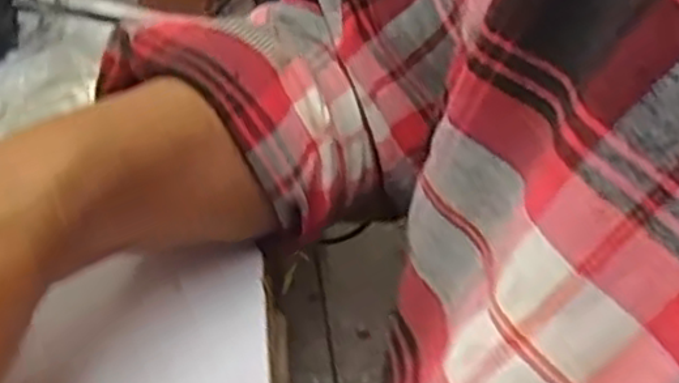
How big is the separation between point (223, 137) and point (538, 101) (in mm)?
102

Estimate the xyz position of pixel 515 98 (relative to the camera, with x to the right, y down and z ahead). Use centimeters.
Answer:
(4.7, -2.6, 24.0)

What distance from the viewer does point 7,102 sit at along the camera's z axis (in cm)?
37.7

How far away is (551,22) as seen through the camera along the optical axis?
23.2 cm

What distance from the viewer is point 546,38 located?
23.4 centimetres

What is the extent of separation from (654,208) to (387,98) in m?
0.153

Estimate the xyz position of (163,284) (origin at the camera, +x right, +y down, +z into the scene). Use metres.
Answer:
(-0.067, 0.035, 0.310)

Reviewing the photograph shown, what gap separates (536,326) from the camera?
0.704 feet

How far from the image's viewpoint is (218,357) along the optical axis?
0.937ft

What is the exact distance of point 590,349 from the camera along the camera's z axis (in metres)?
0.209

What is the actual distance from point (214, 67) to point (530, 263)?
0.132 metres

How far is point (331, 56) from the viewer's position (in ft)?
1.106

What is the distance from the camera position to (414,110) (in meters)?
0.343

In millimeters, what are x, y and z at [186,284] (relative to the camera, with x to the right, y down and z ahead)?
(-59, 35, 313)

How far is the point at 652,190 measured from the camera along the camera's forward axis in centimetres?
20.3
